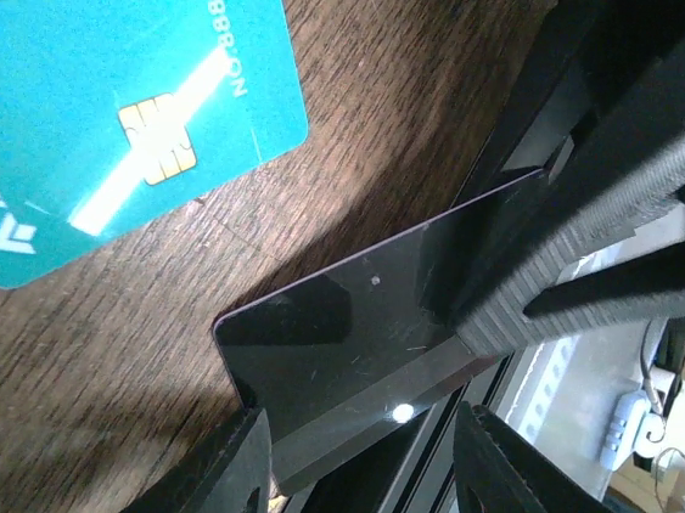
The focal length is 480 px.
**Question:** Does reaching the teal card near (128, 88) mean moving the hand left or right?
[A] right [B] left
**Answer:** [B]

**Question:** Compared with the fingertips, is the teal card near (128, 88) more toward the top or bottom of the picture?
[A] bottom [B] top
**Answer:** [B]

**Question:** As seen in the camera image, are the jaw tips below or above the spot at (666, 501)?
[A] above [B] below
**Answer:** [A]

